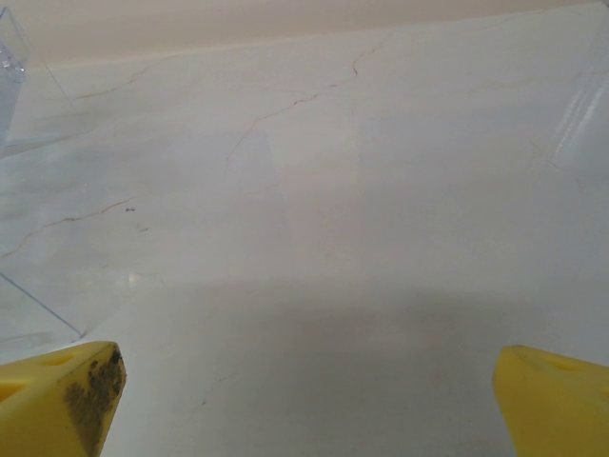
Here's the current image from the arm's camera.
Query: How far does the surface at (334, 35) lie from the point of view of this shot?
a) 21 inches
b) 15 inches
Result: b
Query: What depth does the camera see the surface at (519, 98) at?
a) 6 inches
b) 38 inches
c) 11 inches
d) 20 inches
Result: c
Query: please estimate depth for the surface at (225, 443)
a) 6 inches
b) 4 inches
c) 9 inches
d) 3 inches
Result: a
